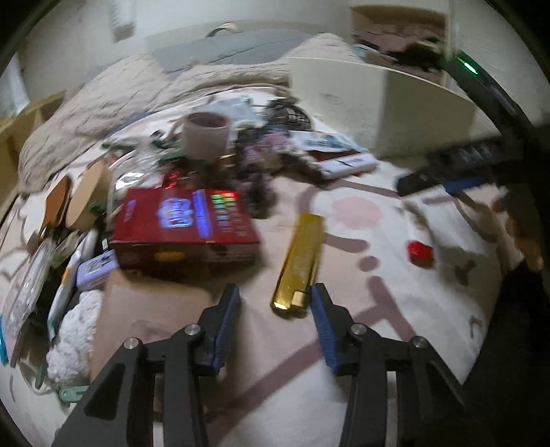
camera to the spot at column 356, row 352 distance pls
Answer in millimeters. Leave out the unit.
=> 67
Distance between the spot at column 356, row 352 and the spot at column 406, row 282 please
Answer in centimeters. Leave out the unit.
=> 7.9
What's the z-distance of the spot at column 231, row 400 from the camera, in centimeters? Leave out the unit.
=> 8.2
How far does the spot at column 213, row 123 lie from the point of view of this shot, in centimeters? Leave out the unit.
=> 15.9
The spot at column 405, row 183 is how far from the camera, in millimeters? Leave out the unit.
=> 143
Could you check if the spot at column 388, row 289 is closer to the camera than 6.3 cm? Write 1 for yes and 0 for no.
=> 0
